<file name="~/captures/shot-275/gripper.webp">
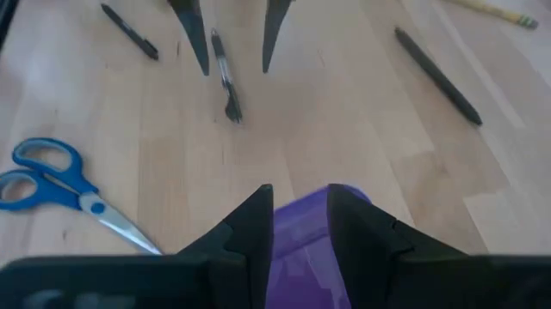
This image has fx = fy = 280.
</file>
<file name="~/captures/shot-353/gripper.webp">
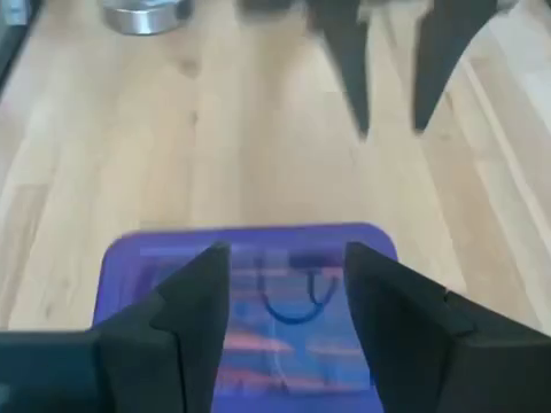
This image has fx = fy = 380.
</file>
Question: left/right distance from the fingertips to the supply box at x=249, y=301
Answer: left: 1.3cm

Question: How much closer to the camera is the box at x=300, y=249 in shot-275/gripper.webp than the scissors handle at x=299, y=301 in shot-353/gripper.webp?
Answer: 7.4cm

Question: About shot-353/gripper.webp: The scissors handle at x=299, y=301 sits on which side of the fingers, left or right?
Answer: right

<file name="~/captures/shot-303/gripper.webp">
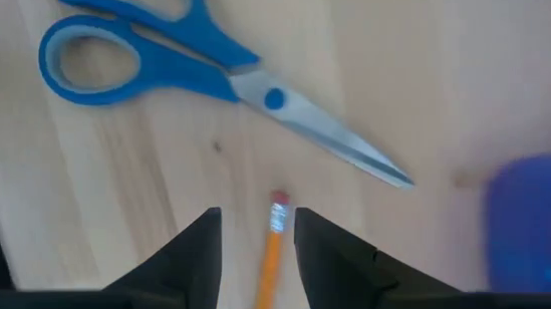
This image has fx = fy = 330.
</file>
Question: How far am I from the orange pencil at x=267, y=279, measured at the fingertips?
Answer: 6.8cm

